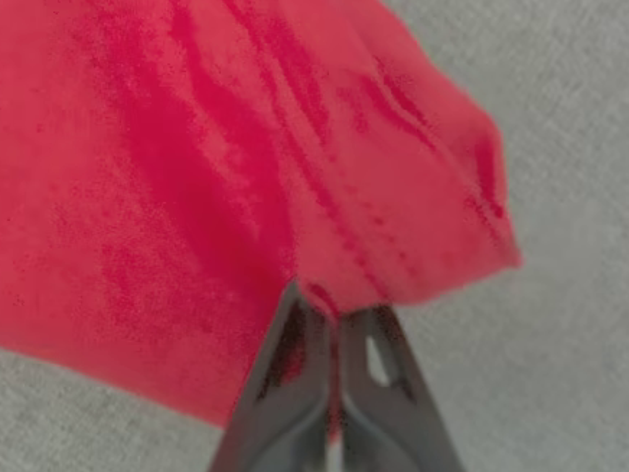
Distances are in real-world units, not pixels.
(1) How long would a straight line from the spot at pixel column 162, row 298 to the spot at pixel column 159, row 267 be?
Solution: 0.9 centimeters.
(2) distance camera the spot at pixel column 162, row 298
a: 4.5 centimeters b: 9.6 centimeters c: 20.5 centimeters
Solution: c
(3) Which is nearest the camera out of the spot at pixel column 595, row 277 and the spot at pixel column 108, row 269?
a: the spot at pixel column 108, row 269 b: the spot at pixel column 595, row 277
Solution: a
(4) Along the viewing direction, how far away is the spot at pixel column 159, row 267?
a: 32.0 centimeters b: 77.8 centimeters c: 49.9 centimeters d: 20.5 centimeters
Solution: d
